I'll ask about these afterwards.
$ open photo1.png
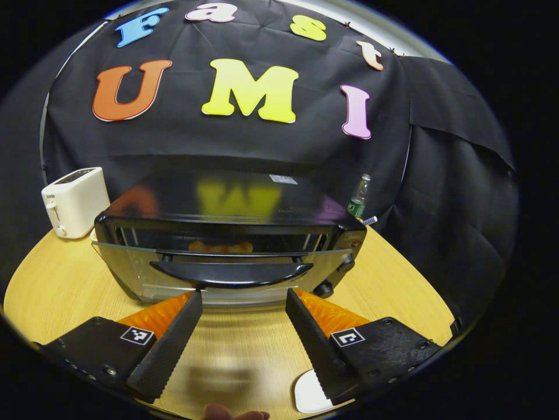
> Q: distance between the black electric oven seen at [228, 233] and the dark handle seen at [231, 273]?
I get 4.4cm.
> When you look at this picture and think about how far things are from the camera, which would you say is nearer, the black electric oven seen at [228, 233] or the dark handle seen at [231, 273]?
That's the dark handle.
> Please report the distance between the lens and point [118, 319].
The depth is 15.1cm.
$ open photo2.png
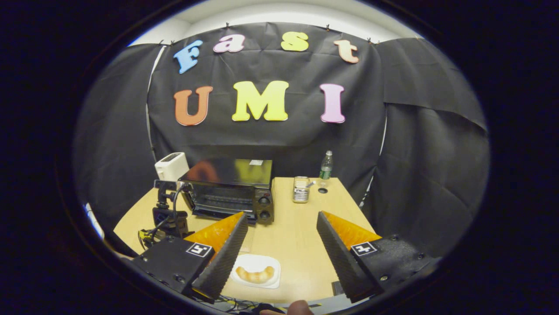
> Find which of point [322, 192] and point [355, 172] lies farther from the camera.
Point [355, 172] lies farther out.
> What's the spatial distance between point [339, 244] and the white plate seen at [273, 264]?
About 35.0cm, straight-line.
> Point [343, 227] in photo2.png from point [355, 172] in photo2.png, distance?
The distance is about 103.5cm.
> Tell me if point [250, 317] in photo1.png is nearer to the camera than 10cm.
No
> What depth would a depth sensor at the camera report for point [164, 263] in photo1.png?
Around 12.4cm.
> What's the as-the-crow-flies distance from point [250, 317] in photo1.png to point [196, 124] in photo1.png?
Estimated: 59.8cm.
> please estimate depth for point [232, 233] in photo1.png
Close to 16.5cm.
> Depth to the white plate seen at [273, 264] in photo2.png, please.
Maybe 29.2cm.
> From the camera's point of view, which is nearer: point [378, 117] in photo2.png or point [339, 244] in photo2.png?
Point [339, 244] in photo2.png is nearer the lens.
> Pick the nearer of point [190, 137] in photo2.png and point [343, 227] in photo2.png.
Should be point [343, 227] in photo2.png.
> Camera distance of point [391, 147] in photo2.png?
It's about 80.2cm away.
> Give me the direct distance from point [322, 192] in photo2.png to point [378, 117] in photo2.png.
Close to 81.6cm.
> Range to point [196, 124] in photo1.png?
Estimated at 48.9cm.
